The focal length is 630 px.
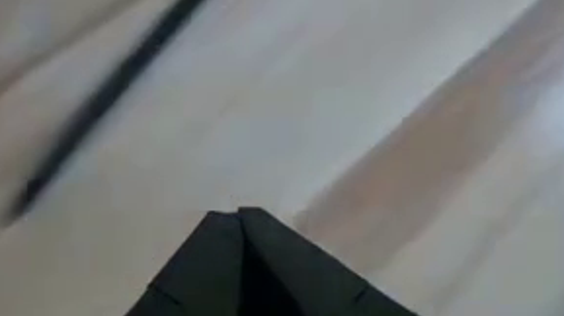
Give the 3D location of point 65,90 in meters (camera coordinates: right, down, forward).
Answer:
(-0.046, -0.014, 0.129)

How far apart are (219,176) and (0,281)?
5.6 centimetres

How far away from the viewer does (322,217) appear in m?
0.18

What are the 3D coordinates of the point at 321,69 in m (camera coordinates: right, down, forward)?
(0.010, -0.023, 0.167)

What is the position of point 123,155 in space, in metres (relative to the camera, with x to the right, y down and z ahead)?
(-0.036, -0.001, 0.139)

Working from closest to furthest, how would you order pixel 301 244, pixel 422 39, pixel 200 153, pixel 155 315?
pixel 155 315
pixel 301 244
pixel 200 153
pixel 422 39

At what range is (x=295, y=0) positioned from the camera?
0.16 m

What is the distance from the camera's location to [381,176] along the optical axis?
0.19 m

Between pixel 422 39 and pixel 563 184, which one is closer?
pixel 422 39

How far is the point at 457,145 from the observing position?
0.667ft

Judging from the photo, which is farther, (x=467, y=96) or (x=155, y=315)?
(x=467, y=96)

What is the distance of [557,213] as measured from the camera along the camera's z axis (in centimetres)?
23.9

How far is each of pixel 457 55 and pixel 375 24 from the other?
0.03 metres

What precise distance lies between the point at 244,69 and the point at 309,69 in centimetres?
2.0

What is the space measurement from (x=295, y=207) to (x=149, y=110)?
5.1 centimetres

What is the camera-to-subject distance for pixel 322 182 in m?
0.17

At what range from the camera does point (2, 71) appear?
120 millimetres

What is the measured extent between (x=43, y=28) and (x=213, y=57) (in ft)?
0.13

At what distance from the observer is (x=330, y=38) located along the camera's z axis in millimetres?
167

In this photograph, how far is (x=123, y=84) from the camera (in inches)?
5.35

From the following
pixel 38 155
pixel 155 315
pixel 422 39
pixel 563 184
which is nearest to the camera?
pixel 155 315
